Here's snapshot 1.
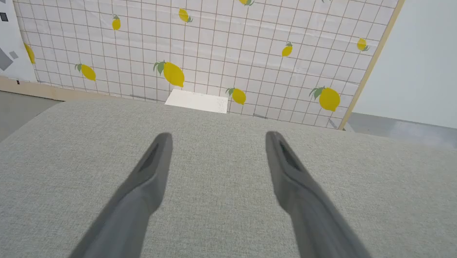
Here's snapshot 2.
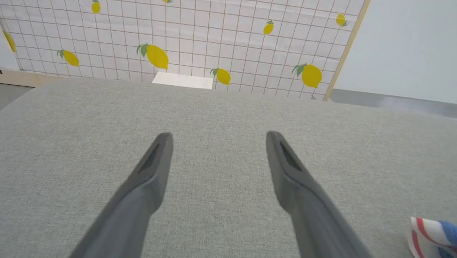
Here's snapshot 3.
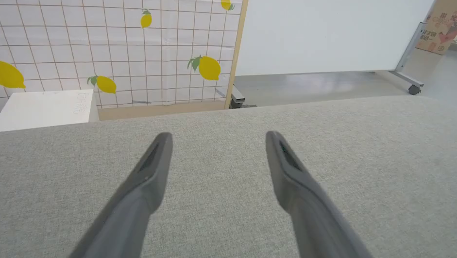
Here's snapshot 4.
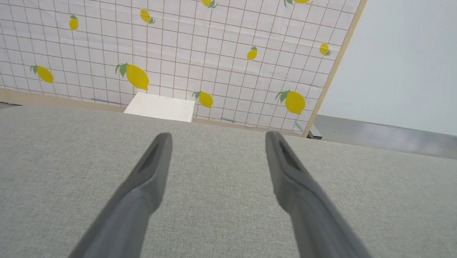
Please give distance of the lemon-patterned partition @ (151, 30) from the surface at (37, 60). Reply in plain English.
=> The distance from the lemon-patterned partition @ (151, 30) to the surface at (37, 60) is 446 millimetres.
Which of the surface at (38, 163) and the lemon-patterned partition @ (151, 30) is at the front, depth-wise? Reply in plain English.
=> Between the lemon-patterned partition @ (151, 30) and the surface at (38, 163), the nearer to the camera turns out to be the surface at (38, 163).
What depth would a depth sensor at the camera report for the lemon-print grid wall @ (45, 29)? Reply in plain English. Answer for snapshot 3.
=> The picture puts the lemon-print grid wall @ (45, 29) at a depth of 556 millimetres.
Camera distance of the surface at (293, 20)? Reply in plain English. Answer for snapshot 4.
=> The scene depth at the surface at (293, 20) is 748 millimetres.
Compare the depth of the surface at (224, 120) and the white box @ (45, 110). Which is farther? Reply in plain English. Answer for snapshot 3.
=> As for the surface at (224, 120) and the white box @ (45, 110), the farther away is the white box @ (45, 110).
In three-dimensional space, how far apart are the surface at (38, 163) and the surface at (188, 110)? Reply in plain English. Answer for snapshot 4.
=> distance from the surface at (38, 163) to the surface at (188, 110) is roughly 599 millimetres
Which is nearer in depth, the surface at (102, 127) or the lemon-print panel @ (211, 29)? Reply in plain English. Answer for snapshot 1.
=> For the surface at (102, 127) versus the lemon-print panel @ (211, 29), closer to the camera is the surface at (102, 127).
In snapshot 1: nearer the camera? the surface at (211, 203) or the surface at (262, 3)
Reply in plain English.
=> Between the surface at (211, 203) and the surface at (262, 3), the one closer to the camera is the surface at (211, 203).
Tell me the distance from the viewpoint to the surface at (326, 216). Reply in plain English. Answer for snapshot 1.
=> The picture puts the surface at (326, 216) at a depth of 68 millimetres.
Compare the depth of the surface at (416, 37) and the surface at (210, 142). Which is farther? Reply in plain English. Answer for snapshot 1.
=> Out of the surface at (416, 37) and the surface at (210, 142), the one further from the camera is the surface at (416, 37).
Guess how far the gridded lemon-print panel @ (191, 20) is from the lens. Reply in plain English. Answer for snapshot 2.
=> The gridded lemon-print panel @ (191, 20) lies at roughly 788 millimetres from the camera.
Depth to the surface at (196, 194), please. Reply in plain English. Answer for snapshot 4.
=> The surface at (196, 194) has a depth from the camera of 256 millimetres.
